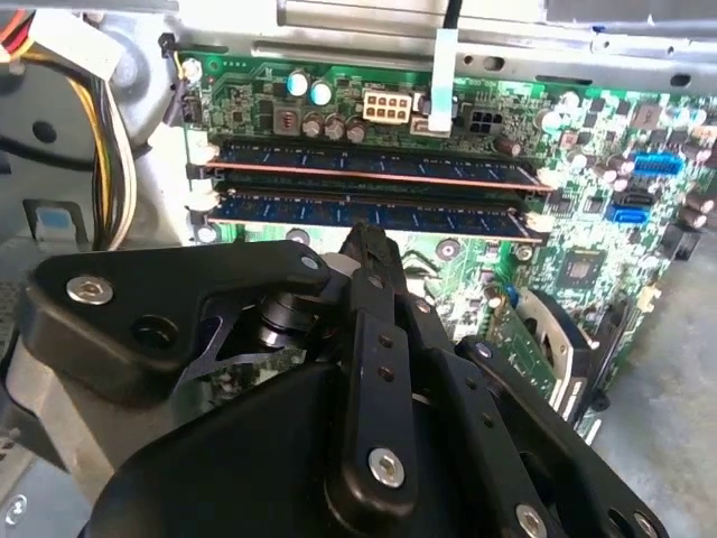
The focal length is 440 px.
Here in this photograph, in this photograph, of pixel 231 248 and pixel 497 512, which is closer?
pixel 497 512

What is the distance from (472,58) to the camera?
18.9cm

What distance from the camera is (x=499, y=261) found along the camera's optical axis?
22.8 cm

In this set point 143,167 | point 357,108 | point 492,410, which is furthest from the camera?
point 143,167

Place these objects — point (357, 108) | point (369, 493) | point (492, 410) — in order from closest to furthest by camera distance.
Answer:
point (369, 493) → point (492, 410) → point (357, 108)

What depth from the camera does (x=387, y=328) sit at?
97mm

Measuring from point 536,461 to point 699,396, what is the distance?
179mm

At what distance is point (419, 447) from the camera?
0.077m

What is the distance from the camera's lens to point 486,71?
190 millimetres

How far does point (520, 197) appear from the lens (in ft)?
0.652

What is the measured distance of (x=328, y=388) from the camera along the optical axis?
0.269ft

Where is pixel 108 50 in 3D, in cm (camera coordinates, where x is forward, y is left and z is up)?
(15.4, 8.8, 7.6)

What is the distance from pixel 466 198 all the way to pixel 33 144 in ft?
0.652

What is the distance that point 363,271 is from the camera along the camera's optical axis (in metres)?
0.125

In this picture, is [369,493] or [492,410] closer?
[369,493]

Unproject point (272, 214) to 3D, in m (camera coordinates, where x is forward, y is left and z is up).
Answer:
(0.183, 0.035, 0.022)

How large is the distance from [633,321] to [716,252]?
0.058m

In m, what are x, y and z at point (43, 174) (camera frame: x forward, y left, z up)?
(0.206, 0.148, 0.044)

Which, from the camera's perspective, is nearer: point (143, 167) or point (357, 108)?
point (357, 108)

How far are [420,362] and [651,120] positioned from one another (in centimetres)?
16.9

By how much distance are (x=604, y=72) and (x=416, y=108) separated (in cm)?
8.8

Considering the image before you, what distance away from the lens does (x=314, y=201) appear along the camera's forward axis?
0.192 meters

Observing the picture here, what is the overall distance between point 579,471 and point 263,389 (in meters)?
0.062
